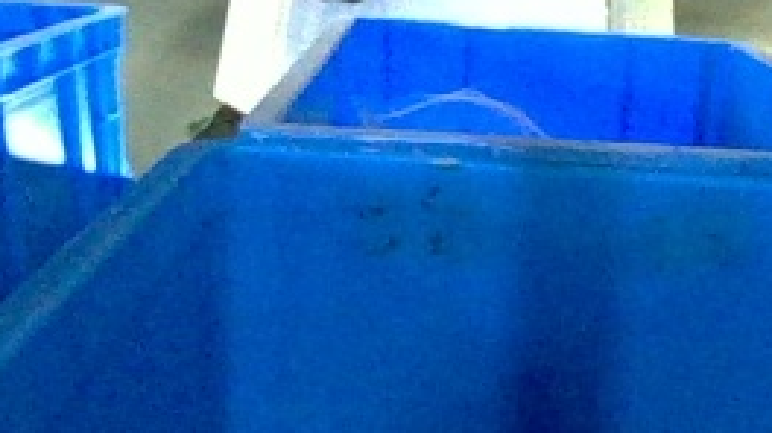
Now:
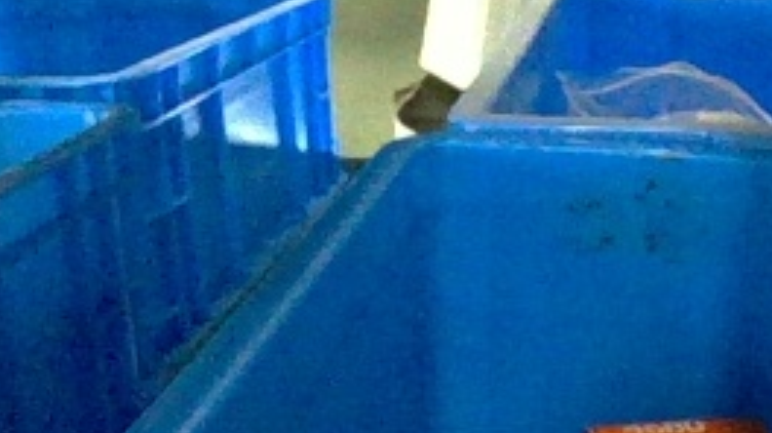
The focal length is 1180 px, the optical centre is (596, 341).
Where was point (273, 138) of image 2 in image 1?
[59, 156]
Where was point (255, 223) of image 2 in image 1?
[38, 240]
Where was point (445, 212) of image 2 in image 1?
[234, 215]
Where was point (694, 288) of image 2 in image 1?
[476, 290]
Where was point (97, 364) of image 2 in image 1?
out of view
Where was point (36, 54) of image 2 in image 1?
out of view
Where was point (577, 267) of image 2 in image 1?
[364, 270]
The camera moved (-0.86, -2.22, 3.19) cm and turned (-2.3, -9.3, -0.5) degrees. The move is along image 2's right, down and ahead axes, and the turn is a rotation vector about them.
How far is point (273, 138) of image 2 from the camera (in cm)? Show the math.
Same point in image 1: (59, 156)
Lens distortion: small
With the camera's turn undone = (59, 156) rotated by (2.3, 9.3, 0.5) degrees = (275, 115)
Shift in y = 115 - 138 = -23 px
Pixels from centre = 115 - 341 = -226 px
Depth = (focal length · move down - pixels from centre · move ahead) / shift = (1180 · (-2.22) - (-226) · 3.19) / (-23) = (-2619.6 - (-720.94)) / (-23) = -1898.66 / (-23) = 82.6 cm
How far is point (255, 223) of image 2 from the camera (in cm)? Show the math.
Same point in image 1: (38, 240)
Lens distortion: small
With the camera's turn undone = (38, 240) rotated by (2.3, 9.3, 0.5) degrees = (257, 196)
Shift in y = 196 - 223 = -27 px
Pixels from centre = 196 - 341 = -145 px
Depth = (focal length · move down - pixels from centre · move ahead) / shift = (1180 · (-2.22) - (-145) · 3.19) / (-27) = (-2619.6 - (-462.55)) / (-27) = -2157.05 / (-27) = 79.9 cm
